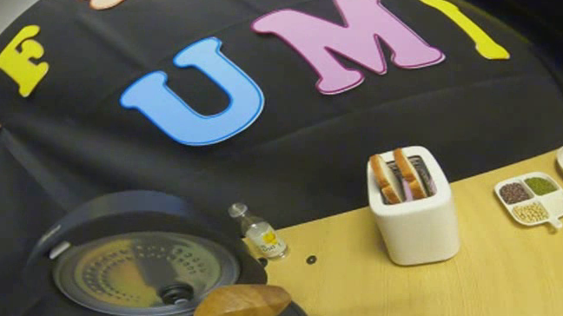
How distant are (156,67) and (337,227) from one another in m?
0.62

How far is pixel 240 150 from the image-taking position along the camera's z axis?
2.249 feet

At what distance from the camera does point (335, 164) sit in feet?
2.21

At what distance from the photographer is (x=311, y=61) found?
1.802 feet

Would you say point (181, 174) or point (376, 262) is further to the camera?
point (181, 174)

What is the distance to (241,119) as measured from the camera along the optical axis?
639 millimetres

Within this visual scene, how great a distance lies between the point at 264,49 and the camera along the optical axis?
0.54m

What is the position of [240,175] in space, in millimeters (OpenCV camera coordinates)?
(-115, 57, 726)

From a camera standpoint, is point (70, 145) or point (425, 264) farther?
point (70, 145)

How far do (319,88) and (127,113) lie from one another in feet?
1.63

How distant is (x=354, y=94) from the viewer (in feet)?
1.90

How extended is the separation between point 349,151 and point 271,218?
0.34 metres

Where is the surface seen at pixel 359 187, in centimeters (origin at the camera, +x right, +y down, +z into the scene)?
(21.5, 7.7, 69.6)

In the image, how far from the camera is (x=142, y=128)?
25.73 inches

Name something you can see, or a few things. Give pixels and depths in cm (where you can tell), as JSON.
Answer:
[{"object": "small bottle", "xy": [260, 234], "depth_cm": 56.4}, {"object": "white toaster", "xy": [414, 208], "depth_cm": 34.5}, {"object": "rice cooker", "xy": [148, 273]}]

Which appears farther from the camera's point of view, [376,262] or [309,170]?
[309,170]

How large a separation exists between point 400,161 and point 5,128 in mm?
1068

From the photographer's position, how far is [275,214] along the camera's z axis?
77.8cm
